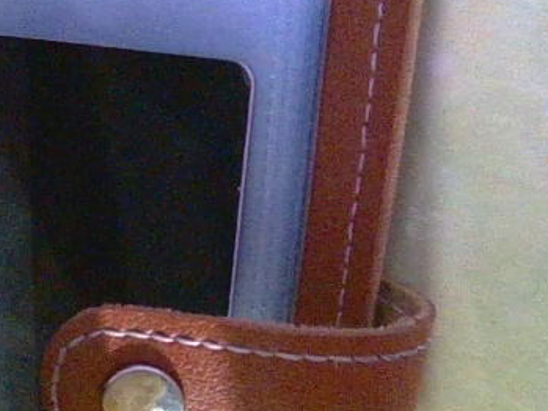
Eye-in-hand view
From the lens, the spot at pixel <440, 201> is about 7.9 centimeters away.
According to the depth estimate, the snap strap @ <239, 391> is 6.6 centimeters from the camera.
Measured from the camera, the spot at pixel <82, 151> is 8.3 centimeters away.
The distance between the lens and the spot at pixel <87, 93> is 8.0 centimeters.
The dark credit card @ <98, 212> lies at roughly 8.4 centimeters from the camera.
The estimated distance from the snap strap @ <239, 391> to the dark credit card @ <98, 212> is 3.4 centimeters.
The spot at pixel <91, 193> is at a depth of 8.4 centimeters.
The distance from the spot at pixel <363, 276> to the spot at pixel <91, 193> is 3.9 centimeters.
